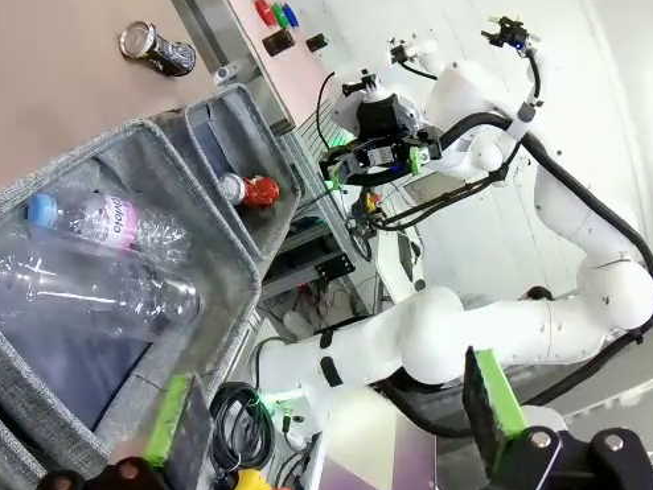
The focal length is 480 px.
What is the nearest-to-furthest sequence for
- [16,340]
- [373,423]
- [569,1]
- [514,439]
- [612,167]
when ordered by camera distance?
[514,439], [16,340], [373,423], [569,1], [612,167]

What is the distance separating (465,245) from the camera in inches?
135.94

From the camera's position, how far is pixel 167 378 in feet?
1.35

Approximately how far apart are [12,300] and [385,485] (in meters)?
0.77

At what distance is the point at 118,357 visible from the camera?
0.40 m

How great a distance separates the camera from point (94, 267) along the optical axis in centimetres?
38.3

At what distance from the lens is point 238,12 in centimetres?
158.8

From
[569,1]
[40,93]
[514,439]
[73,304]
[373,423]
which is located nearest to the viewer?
[514,439]

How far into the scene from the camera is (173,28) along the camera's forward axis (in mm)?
803

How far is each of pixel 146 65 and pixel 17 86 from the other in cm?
27.9

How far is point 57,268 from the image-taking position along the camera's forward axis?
1.186 feet

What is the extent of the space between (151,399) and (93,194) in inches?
7.58

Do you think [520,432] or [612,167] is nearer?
[520,432]

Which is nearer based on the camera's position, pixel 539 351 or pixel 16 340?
pixel 16 340

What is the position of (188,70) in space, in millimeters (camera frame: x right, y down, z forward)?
(-219, -279, 710)

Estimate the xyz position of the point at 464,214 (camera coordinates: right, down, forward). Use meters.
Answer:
(0.996, -0.219, 3.360)

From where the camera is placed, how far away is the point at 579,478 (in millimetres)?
87

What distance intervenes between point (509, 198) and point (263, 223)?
114.90 inches

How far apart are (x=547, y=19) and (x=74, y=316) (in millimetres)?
3294

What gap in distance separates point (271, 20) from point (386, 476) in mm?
1852

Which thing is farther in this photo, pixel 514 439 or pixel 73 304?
pixel 73 304

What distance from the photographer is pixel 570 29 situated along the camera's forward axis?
272.2 centimetres

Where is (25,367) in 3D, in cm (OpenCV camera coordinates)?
(-16.9, 6.9, 22.7)
